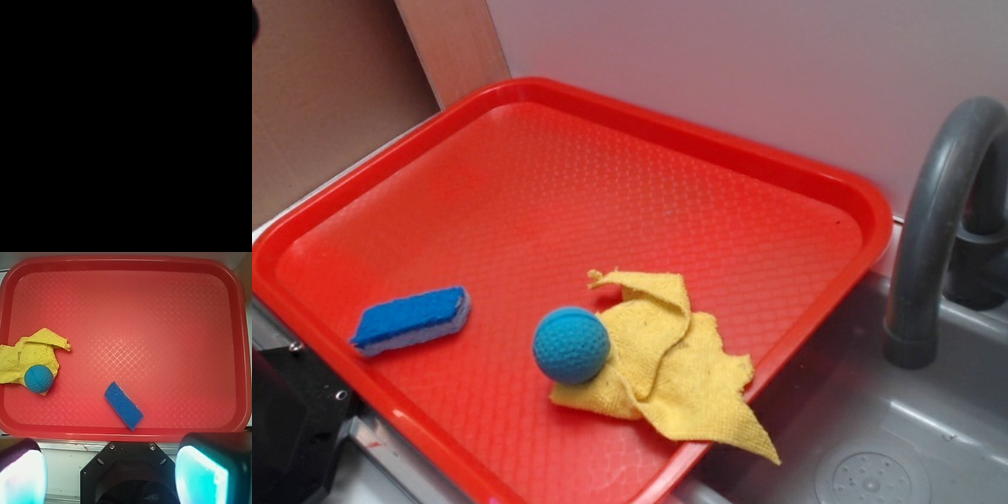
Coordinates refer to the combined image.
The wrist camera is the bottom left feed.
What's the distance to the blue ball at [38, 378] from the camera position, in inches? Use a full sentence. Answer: Measured from the camera, the blue ball at [38, 378] is 9.5 inches away.
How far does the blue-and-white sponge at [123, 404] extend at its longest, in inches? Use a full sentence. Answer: Measured end to end, the blue-and-white sponge at [123, 404] is approximately 2.7 inches.
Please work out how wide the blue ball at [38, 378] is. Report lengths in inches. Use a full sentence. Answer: To fit around the blue ball at [38, 378], the fingers should spread 1.5 inches.
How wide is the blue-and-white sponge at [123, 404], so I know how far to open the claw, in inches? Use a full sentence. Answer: A gripper closing on the blue-and-white sponge at [123, 404] needs an opening of about 1.1 inches.
